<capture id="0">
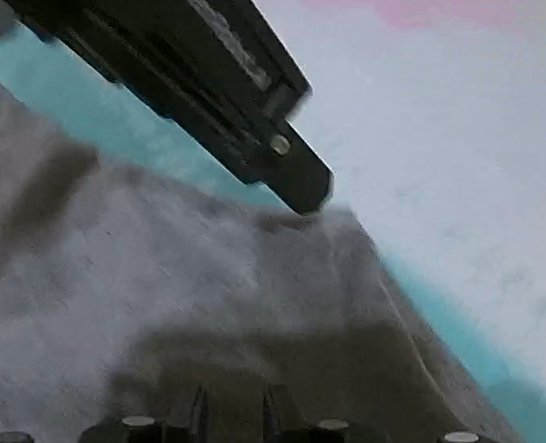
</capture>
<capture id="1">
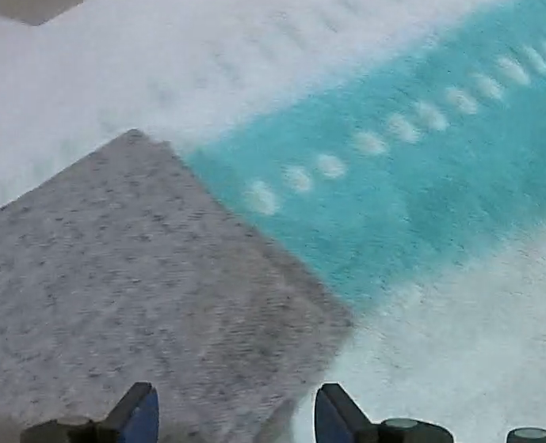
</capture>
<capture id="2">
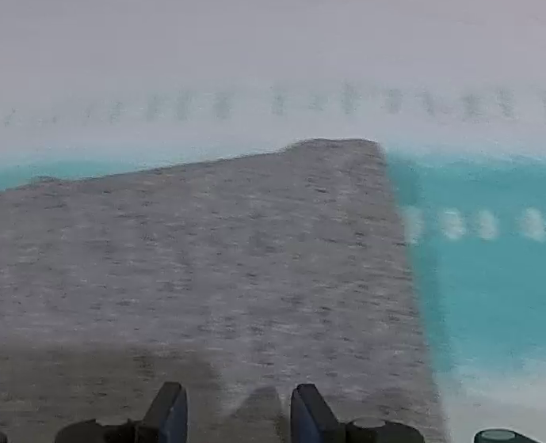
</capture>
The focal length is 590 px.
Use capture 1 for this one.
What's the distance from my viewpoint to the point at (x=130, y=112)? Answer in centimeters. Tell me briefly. Close to 27.9cm.
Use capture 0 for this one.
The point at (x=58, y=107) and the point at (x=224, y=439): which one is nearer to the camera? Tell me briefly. The point at (x=224, y=439), it seems.
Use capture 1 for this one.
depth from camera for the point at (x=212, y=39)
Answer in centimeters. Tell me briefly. Somewhere near 29.3cm.
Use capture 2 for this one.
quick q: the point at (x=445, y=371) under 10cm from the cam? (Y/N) N.
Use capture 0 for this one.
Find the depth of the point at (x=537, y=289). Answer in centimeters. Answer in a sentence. I'd say 21.2cm.
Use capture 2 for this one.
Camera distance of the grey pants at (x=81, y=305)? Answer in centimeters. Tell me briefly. Roughly 20.0cm.
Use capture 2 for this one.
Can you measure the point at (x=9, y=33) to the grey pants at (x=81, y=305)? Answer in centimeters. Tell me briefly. Around 25.3cm.
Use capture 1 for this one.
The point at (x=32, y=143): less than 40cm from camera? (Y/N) Y.
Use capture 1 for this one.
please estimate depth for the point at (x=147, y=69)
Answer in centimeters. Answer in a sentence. The point at (x=147, y=69) sits about 29.1cm away.
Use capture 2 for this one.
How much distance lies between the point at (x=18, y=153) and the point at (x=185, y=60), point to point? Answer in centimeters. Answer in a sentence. They're about 10.1cm apart.
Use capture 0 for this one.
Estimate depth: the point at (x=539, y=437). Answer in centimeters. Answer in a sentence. It's about 16.3cm away.
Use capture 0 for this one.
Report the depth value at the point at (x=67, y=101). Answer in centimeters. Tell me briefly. About 36.2cm from the camera.
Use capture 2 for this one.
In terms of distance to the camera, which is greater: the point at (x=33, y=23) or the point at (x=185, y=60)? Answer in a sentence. It would be the point at (x=33, y=23).
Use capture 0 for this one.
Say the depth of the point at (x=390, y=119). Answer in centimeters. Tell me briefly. Roughly 31.6cm.
